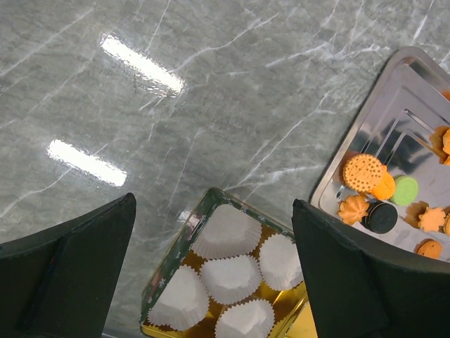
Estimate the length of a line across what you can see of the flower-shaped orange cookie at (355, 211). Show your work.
Actual size ≈ 3.5 cm
Edges: (345, 200), (361, 219)
Size in the image = √((361 - 345)² + (219 - 200)²) = 25 px
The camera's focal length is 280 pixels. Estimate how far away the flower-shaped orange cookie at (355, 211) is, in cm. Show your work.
Depth = focal length × actual size / size in the image = 280 × 3.5 / 25 = 39.2 cm
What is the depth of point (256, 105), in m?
0.320
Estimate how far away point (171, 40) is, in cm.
28.4
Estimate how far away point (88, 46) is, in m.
0.267
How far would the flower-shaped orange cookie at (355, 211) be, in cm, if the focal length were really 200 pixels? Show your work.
Depth = focal length × actual size / size in the image = 200 × 3.5 / 25 = 28.0 cm
